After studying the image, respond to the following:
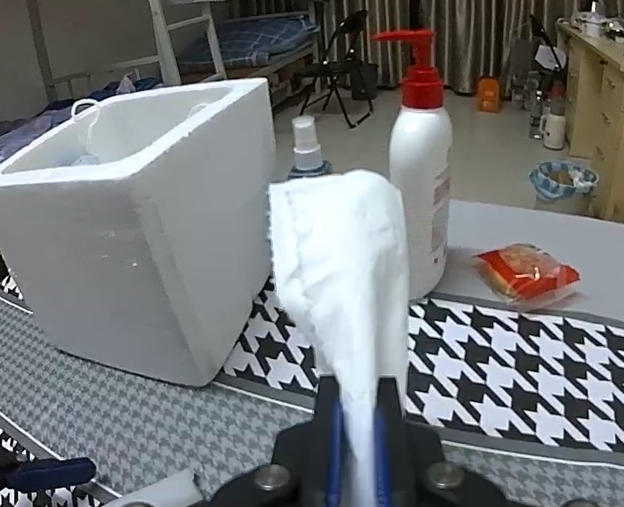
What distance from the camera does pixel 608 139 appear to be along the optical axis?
1.504 meters

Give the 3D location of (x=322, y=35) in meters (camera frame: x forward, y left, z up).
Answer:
(3.552, -0.057, 1.877)

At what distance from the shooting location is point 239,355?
317mm

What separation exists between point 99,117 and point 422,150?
27.7 centimetres

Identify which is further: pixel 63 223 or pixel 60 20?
pixel 60 20

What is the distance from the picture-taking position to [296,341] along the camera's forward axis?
1.062ft

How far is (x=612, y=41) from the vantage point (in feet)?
5.890

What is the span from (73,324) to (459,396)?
276 mm

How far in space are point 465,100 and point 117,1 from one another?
2.730 meters

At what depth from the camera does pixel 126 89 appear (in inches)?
61.28

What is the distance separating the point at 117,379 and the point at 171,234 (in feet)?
0.474

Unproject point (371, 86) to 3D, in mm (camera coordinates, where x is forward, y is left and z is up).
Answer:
(3261, -437, 1281)

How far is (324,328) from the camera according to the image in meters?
0.117

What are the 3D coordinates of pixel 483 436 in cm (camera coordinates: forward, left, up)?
(23.6, -10.0, -10.8)

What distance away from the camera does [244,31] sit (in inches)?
129.20

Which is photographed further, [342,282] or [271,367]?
[271,367]

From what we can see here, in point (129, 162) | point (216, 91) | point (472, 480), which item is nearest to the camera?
point (472, 480)

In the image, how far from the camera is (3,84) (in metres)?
1.915

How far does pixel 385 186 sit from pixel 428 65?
159mm

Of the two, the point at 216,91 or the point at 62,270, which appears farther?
the point at 216,91

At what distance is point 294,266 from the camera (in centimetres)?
13.1

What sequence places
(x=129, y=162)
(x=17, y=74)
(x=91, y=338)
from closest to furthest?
(x=129, y=162), (x=91, y=338), (x=17, y=74)

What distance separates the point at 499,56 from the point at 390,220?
12.160 feet
